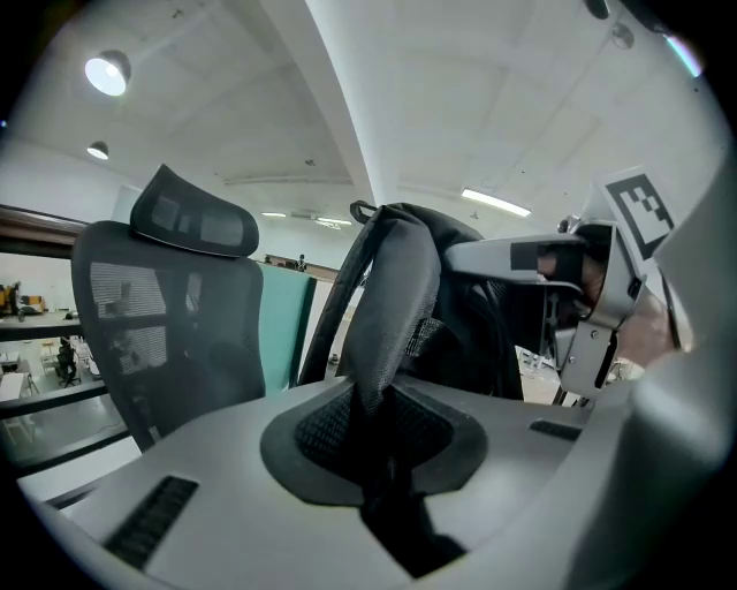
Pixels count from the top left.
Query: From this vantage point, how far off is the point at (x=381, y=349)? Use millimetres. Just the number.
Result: 99
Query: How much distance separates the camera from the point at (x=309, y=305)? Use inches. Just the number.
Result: 42.8
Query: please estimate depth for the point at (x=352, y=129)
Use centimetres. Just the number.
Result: 103.7
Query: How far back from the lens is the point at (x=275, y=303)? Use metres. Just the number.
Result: 0.794
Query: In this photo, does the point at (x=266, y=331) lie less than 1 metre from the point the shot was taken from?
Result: yes
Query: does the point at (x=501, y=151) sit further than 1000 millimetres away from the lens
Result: yes
